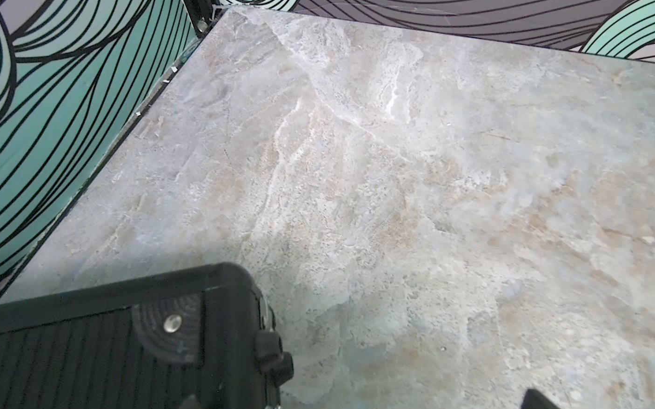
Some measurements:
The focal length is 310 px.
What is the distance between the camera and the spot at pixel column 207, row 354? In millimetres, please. 119 millimetres.
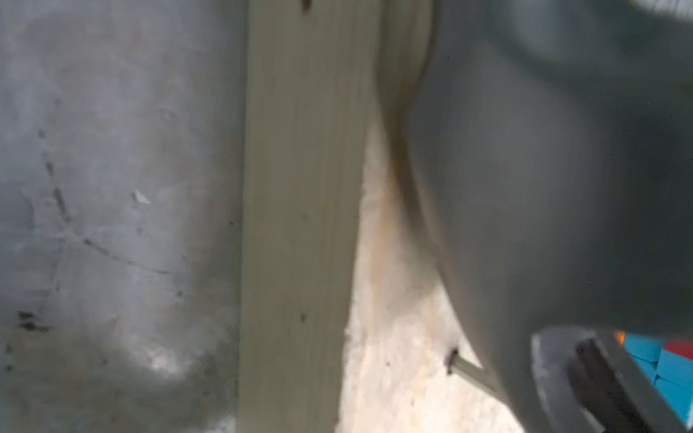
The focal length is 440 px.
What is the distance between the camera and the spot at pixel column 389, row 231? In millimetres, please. 71 millimetres.
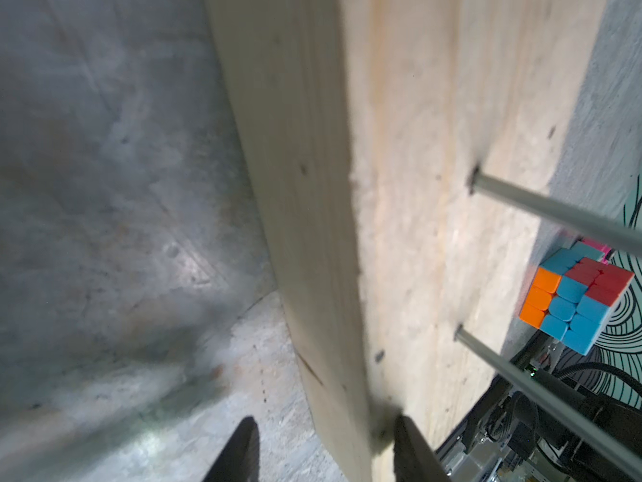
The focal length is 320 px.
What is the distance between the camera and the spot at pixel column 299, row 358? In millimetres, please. 111 millimetres.
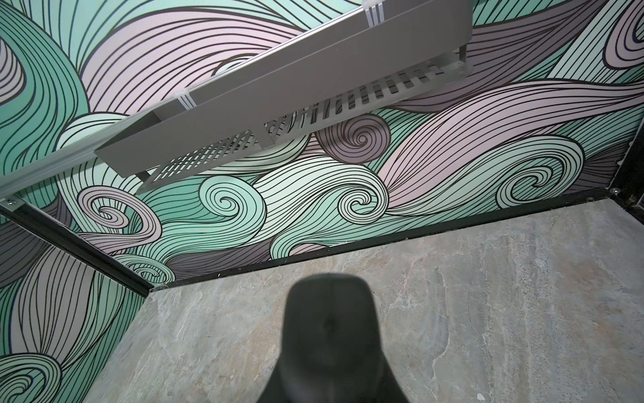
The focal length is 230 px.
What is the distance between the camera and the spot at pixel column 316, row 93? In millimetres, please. 204 millimetres.
